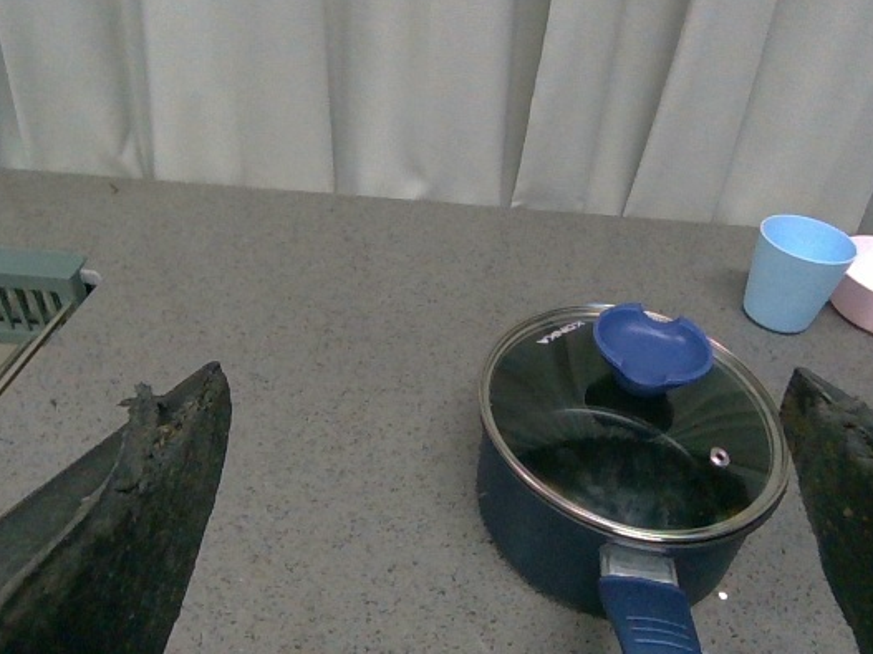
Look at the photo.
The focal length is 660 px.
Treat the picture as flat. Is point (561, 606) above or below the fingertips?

below

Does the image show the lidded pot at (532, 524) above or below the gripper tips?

below

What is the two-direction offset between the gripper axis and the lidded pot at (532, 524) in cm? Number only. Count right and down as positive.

(3.7, 21.2)

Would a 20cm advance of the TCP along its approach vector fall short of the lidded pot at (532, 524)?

no

